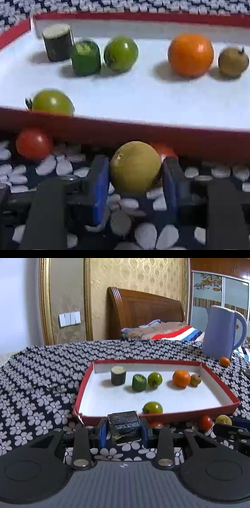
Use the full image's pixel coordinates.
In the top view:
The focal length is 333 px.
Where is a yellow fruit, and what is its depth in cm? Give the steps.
Position in the image: (135, 167)
Endpoints: (135, 141), (135, 195)
Size in the image = 195 - 141 = 54 px
True size ≈ 2.4 cm
Depth = focal length · true size / size in the image = 333 · 2.4 / 54 = 14.8 cm
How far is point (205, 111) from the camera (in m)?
0.266
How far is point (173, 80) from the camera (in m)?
0.309
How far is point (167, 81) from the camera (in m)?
0.309
